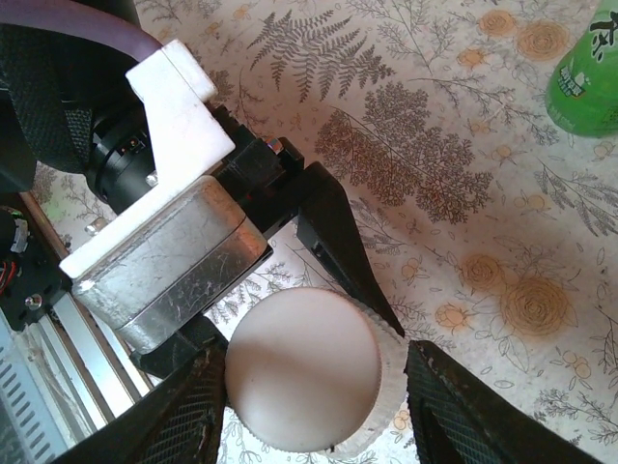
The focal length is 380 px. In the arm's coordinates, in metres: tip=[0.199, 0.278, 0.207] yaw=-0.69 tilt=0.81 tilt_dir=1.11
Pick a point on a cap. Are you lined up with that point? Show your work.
Cap: at (301, 365)
Where the gripper would land if it went straight down: (318, 361)
Error right in the image ≈ -0.002 m
Error up in the image ≈ -0.001 m
Image right, in the arm's axes = (cos(yaw), sin(yaw)) = (cos(-0.69), sin(-0.69)) = (0.771, -0.637)
Image up, in the arm's axes = (-sin(yaw), cos(yaw)) = (0.637, 0.771)
Move = error right × image right + error up × image up = -0.002 × (0.771, -0.637) + (-0.001) × (0.637, 0.771) = (-0.002, 0.001) m
Goal = tip + move = (0.199, 0.278) + (-0.002, 0.001) = (0.197, 0.279) m
Length of the move = √((-0.002)² + 0.001²) = 0.002 m
Lined up (within 0.02 m)? 0.002 < 0.02, so yes
